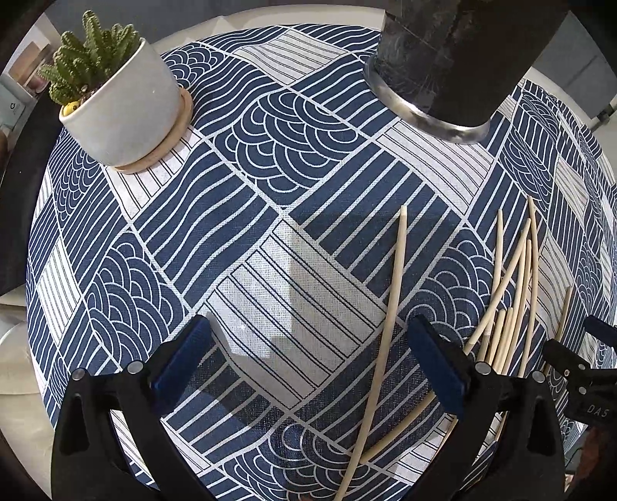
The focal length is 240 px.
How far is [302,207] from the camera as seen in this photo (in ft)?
0.400

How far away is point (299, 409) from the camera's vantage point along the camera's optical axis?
0.334 ft

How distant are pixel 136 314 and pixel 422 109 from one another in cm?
22.2

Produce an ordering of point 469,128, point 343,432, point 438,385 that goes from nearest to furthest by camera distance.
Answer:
point 438,385 < point 343,432 < point 469,128

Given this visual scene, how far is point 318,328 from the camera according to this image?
0.362ft

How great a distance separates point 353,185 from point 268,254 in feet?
0.193

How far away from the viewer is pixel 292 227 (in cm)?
12.0

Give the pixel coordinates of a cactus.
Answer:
(95,51)

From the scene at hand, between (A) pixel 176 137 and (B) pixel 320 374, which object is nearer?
(B) pixel 320 374

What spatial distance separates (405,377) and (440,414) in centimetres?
4.1

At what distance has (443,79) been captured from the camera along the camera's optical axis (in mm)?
95

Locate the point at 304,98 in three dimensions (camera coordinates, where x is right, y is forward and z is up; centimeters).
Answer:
(-0.2, 13.8, 10.4)

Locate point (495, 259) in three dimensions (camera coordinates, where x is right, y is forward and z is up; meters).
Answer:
(0.119, 0.116, -0.005)

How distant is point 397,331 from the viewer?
110 millimetres

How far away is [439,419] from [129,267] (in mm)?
209

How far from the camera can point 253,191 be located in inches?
4.88

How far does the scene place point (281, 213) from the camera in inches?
4.78

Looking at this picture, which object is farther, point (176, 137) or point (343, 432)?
point (176, 137)
